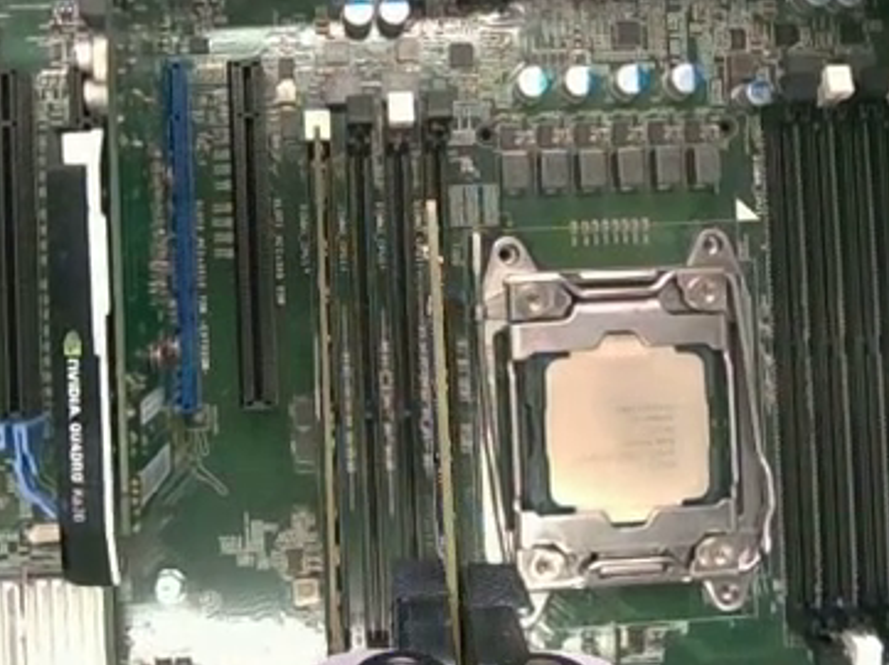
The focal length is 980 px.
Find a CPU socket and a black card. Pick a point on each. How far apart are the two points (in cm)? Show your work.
CPU socket: at (621, 424), depth ≈ 25.5 cm
Black card: at (87, 368), depth ≈ 18.7 cm
Difference in the image plane ≈ 12.1 cm
Depth difference = 25.5 − 18.7 = 6.8 cm
Total distance = √(difference in the image plane² + depth difference²) = √(12.1² + 6.8²) = 13.9 cm
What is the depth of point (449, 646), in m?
0.13
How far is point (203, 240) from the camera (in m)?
0.26
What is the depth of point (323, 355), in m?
0.26
